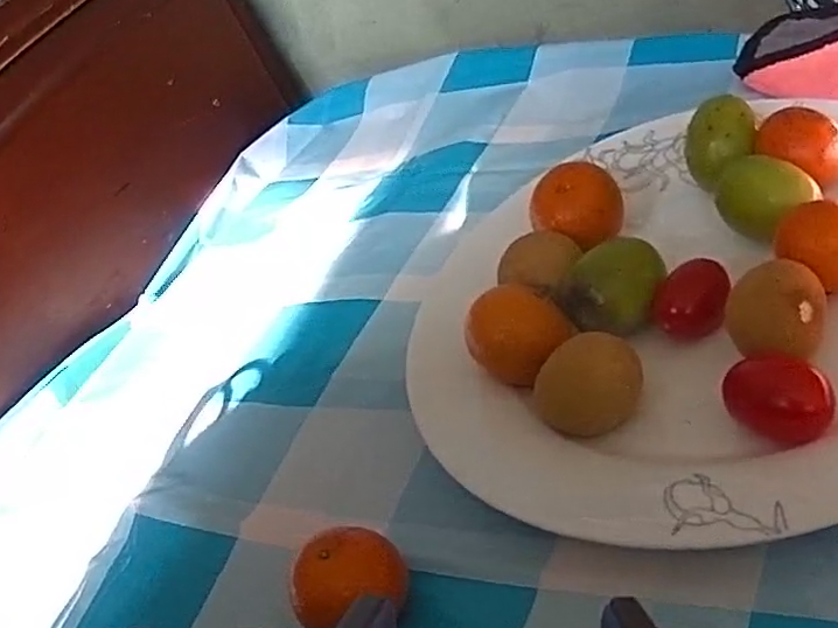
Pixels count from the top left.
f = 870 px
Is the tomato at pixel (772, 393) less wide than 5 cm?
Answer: Yes
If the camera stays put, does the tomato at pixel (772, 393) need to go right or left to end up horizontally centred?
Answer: left
